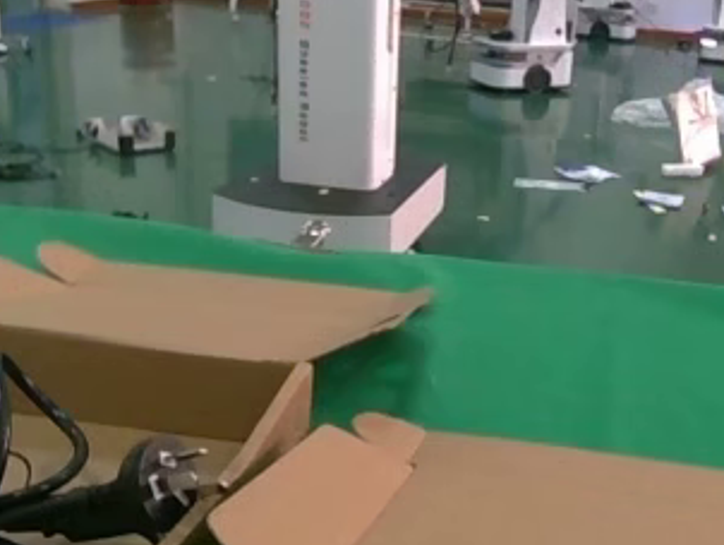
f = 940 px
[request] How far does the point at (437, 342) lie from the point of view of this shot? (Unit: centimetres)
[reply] It's 64.4 cm away.
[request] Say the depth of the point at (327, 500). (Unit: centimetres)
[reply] I'd say 40.4 cm.
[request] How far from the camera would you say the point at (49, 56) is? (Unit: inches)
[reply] Roughly 243.8 in from the viewpoint.
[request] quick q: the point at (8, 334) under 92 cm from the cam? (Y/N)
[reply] Y
